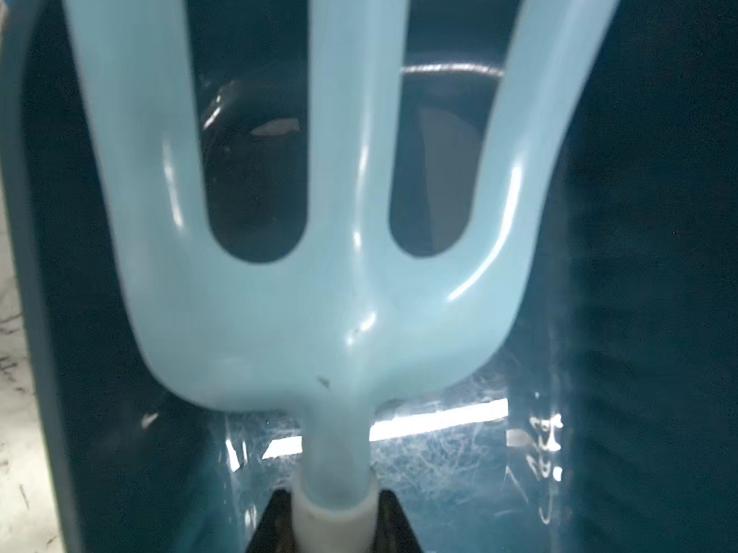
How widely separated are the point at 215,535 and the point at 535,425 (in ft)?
0.408

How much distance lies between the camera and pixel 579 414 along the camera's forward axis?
0.461 ft

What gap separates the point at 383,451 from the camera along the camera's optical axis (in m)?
0.140

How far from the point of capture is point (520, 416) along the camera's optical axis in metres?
0.145

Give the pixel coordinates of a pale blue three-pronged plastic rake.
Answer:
[302,312]

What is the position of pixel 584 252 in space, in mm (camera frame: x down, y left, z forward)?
(-7, -70, 133)

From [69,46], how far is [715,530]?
18.0 cm

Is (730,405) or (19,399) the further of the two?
(19,399)

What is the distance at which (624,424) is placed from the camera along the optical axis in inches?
4.92

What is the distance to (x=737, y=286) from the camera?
92 millimetres

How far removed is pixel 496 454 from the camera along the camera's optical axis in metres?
0.146

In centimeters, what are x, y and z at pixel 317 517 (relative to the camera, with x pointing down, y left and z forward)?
(4.5, 1.0, 7.1)

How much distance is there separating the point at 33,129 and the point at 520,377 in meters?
0.155

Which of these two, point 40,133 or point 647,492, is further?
point 647,492

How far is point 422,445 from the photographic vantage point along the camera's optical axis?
142 millimetres

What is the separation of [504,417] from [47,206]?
0.150 meters

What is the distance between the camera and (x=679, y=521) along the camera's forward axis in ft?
0.361

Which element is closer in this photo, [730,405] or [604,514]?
[730,405]
